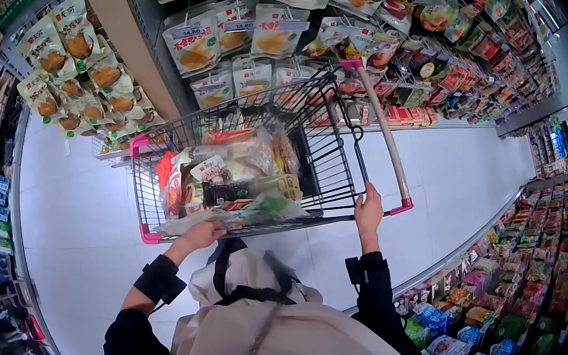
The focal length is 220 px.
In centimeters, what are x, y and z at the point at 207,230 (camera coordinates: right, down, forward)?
(-17.7, 12.5, 47.1)

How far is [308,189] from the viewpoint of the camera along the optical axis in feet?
2.669

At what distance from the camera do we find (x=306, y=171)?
0.796 metres

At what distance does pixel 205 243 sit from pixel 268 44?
68.6cm

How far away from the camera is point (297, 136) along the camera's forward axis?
80.1 centimetres

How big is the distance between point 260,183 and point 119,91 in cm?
54.8

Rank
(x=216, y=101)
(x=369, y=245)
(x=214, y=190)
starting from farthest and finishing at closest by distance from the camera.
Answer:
(x=216, y=101)
(x=214, y=190)
(x=369, y=245)

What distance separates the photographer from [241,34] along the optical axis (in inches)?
26.11

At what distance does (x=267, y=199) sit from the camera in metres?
0.744

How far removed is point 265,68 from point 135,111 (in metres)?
0.540

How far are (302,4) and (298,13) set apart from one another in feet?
0.223

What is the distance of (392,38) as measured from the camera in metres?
0.586

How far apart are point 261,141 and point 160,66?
0.479m

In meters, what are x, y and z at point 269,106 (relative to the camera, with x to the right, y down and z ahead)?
(-0.088, -0.441, 1.308)

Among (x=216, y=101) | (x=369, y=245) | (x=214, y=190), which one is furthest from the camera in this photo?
(x=216, y=101)

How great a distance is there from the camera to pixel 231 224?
31.68 inches

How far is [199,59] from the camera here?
62.7 cm

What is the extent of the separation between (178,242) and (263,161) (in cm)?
46.6

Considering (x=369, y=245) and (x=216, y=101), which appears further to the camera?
(x=216, y=101)

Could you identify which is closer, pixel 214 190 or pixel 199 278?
pixel 199 278

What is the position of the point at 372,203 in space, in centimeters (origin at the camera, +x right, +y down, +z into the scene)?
(21.9, 6.3, 50.4)

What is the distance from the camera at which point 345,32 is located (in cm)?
61.1
